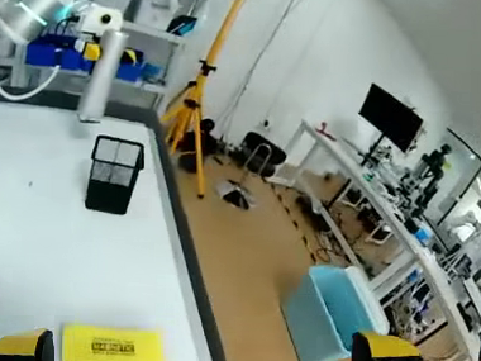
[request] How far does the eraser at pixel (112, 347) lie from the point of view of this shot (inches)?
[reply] I'd say 9.6 inches.
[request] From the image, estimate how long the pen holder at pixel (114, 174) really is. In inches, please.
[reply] 4.7 inches end to end.
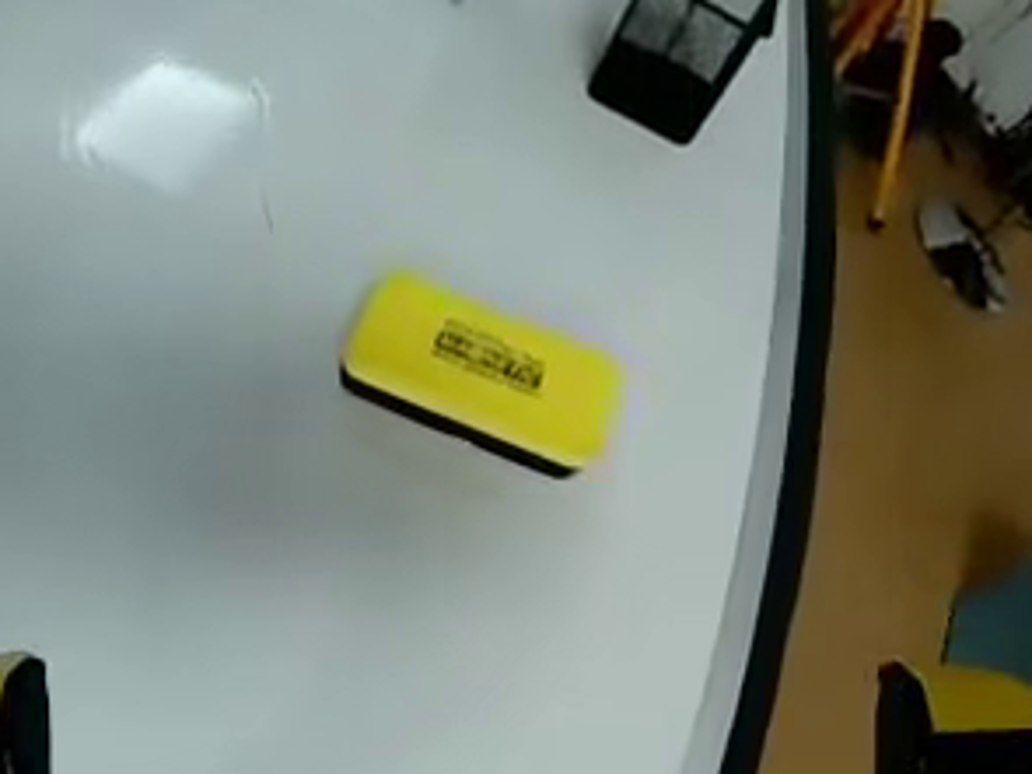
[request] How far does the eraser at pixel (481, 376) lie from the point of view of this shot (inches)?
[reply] I'd say 11.5 inches.
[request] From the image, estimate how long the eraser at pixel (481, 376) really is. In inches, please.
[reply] 4.4 inches end to end.
